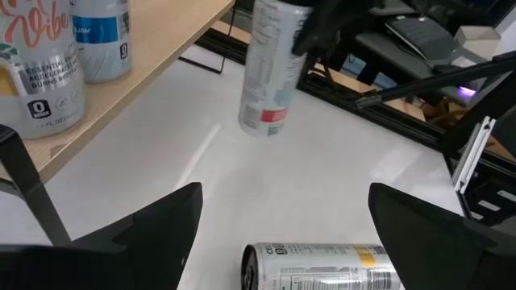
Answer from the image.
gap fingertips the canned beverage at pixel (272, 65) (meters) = 0.165
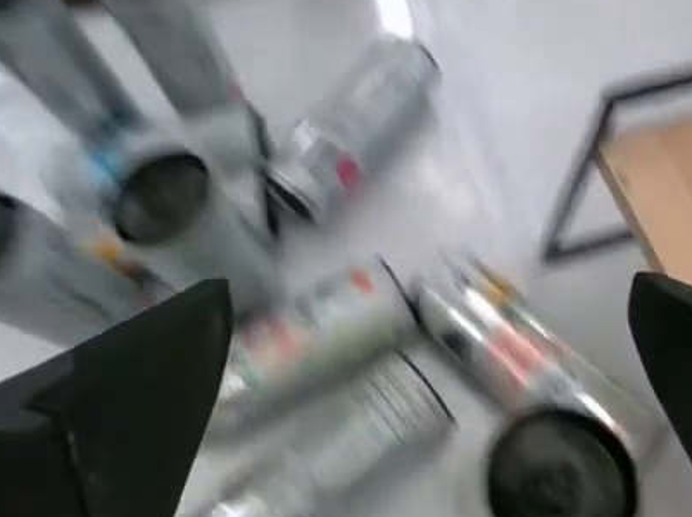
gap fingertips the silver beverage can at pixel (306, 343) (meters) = 0.234
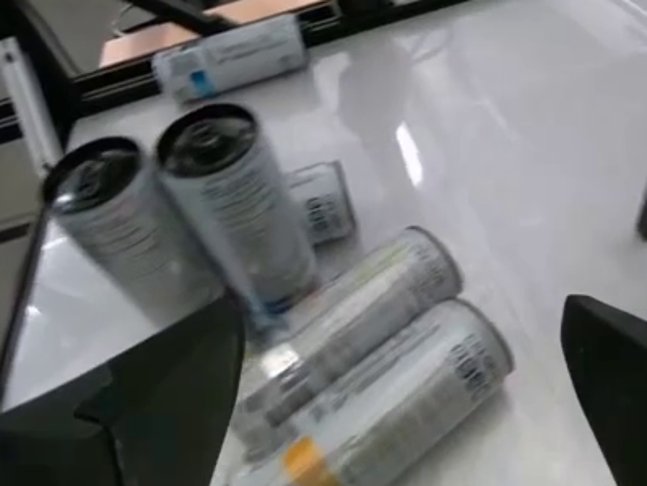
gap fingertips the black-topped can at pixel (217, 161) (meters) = 0.169
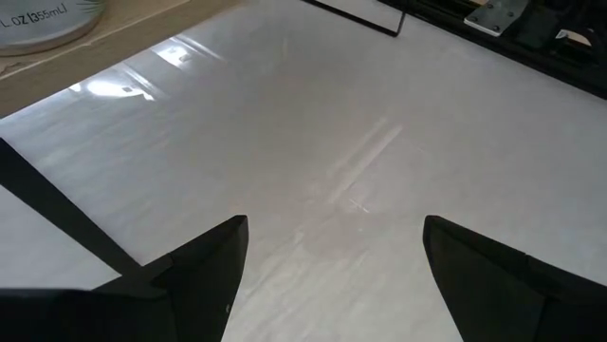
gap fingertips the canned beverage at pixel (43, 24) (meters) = 0.120
